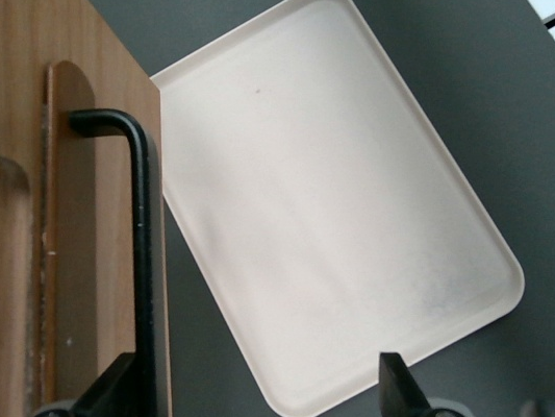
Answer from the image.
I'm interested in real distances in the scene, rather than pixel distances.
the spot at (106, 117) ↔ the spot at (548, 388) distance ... 42.7 cm
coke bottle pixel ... coke bottle not visible
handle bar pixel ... (144, 285)
